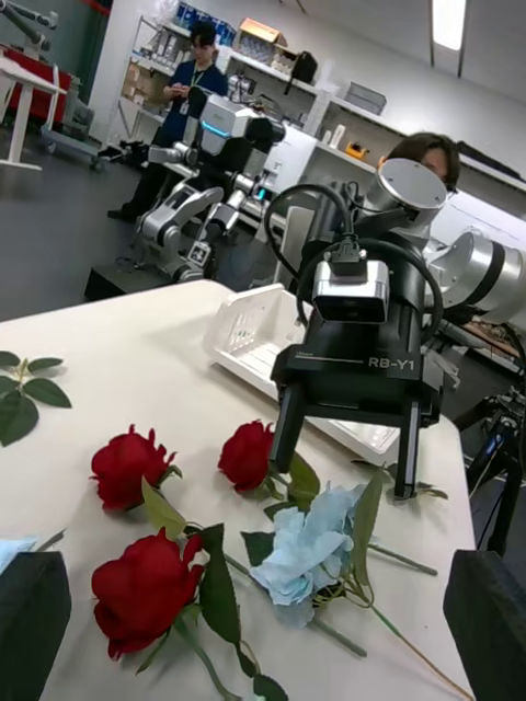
If the leaf at (41, 390) were turned to face the stem at (384, 619), would it be facing to the left or right in the photo? right
Flicking between left and right images of a stereo camera here, which would appear to jump less: the leaf at (41, 390) or the red flower at (136, 599)? the leaf
Suppose the right side of the image were blacked out. Would the stem at (384, 619) be hidden? yes
In the camera image, which way does the gripper travel when it goes straight from the red flower at (136, 599) over to the leaf at (41, 390): right or left? left
Printing this photo line by line beginning at the top, would the stem at (384, 619) start printing later than the leaf at (41, 390)? yes
